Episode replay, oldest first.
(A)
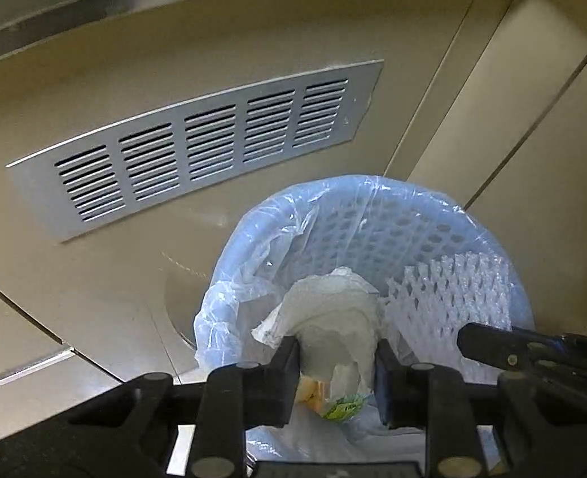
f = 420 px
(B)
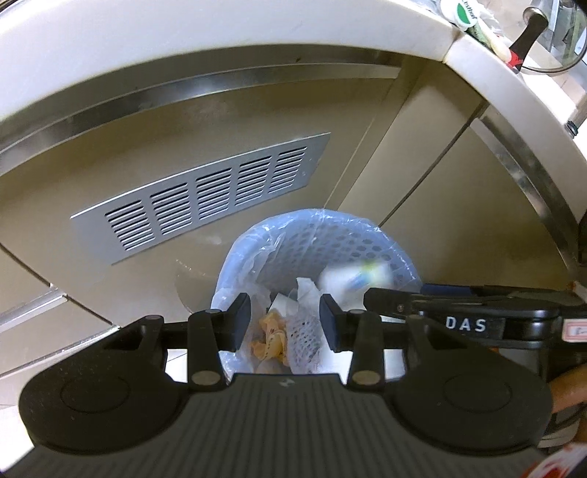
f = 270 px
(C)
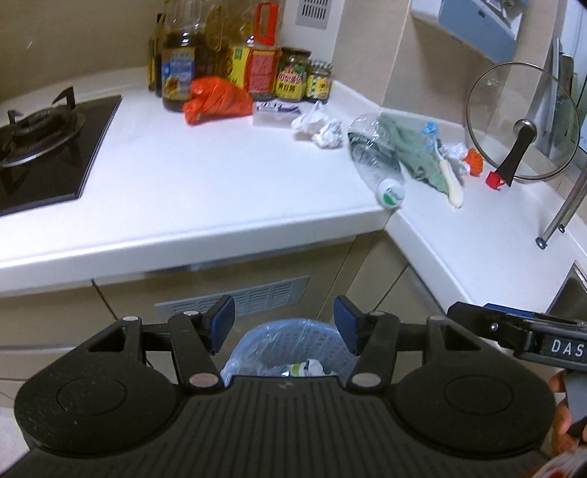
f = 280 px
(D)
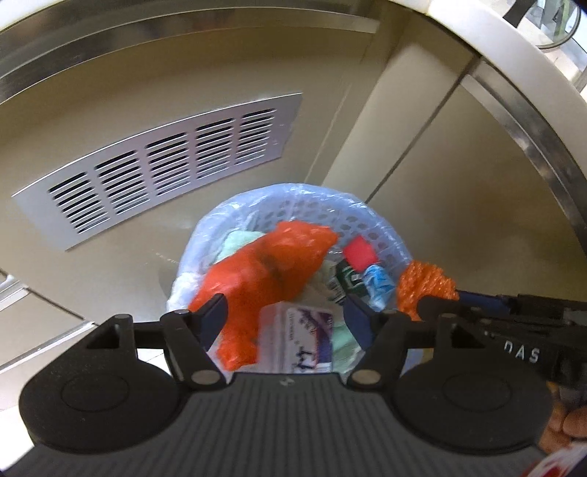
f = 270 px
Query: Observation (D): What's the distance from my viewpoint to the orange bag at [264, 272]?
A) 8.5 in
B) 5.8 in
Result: A) 8.5 in
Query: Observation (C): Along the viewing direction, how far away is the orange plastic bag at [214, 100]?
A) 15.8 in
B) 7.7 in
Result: A) 15.8 in
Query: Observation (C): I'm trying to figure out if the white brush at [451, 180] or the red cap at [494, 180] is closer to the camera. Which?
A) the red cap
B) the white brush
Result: B) the white brush
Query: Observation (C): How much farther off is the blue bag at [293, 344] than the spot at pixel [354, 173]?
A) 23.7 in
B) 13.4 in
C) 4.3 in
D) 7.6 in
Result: C) 4.3 in
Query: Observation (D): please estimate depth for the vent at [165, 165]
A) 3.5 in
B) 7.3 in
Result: B) 7.3 in
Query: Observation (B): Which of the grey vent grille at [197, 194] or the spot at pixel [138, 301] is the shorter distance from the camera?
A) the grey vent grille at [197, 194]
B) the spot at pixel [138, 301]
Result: A) the grey vent grille at [197, 194]
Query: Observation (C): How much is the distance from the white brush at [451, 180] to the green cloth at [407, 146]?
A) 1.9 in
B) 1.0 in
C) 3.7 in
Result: C) 3.7 in
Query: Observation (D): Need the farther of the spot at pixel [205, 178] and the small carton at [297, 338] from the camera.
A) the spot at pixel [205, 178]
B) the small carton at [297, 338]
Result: A) the spot at pixel [205, 178]
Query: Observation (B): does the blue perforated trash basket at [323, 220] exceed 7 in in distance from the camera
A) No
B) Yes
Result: B) Yes
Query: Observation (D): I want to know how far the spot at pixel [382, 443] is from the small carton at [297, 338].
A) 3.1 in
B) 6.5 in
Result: B) 6.5 in
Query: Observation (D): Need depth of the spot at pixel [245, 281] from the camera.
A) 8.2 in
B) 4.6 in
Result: A) 8.2 in
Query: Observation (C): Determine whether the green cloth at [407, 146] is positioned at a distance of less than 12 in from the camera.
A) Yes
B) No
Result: B) No
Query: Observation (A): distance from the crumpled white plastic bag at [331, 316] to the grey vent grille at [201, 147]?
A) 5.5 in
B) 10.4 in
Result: A) 5.5 in
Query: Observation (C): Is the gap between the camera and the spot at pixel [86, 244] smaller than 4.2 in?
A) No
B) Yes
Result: A) No
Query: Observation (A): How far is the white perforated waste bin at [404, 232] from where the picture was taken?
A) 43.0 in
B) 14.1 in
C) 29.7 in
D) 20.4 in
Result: B) 14.1 in
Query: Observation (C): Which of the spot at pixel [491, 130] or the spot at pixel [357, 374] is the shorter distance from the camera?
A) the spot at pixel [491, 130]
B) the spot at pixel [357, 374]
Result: B) the spot at pixel [357, 374]
